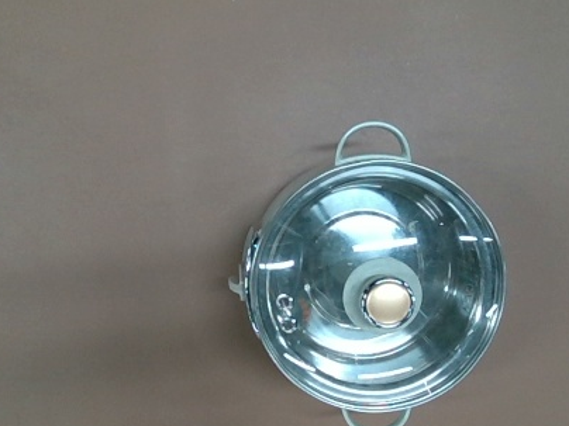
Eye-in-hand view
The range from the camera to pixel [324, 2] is 617 millimeters.
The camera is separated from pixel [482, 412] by 644 millimeters.
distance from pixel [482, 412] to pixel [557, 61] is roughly 423 millimeters
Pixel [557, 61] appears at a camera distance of 618 millimeters.
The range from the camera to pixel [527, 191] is 627 millimeters.
